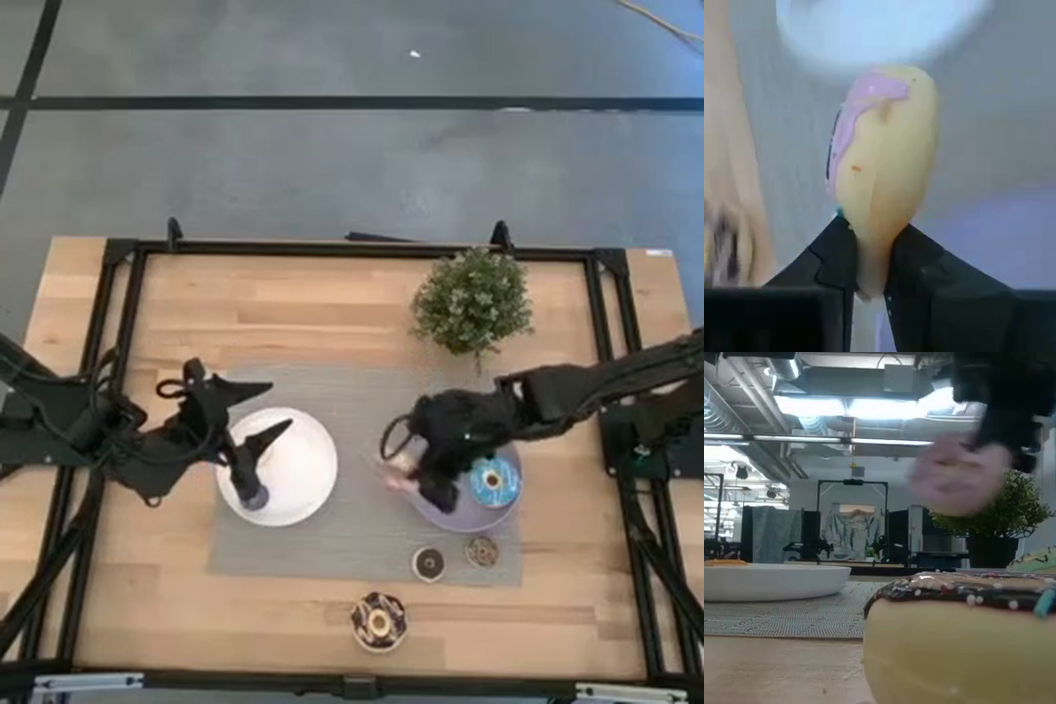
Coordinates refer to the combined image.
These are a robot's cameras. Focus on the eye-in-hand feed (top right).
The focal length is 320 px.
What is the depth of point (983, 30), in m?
0.226
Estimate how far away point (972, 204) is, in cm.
21.3
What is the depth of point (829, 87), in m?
0.279
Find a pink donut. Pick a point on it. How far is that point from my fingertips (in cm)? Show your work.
Where the fingertips would meet: pixel (869, 232), depth ≈ 10.9 cm
Pink donut: pixel (880, 161), depth ≈ 8.2 cm
Forward = object depth - fingertip depth = 8.2 - 10.9 = -2.7 cm
Right of the fingertips ≈ 0.0 cm
Down from the fingertips ≈ -2.3 cm
Straight-line distance = √(forward² + right² + down²) = √((-2.7)² + 0.0² + (-2.3)²) = 3.5 cm
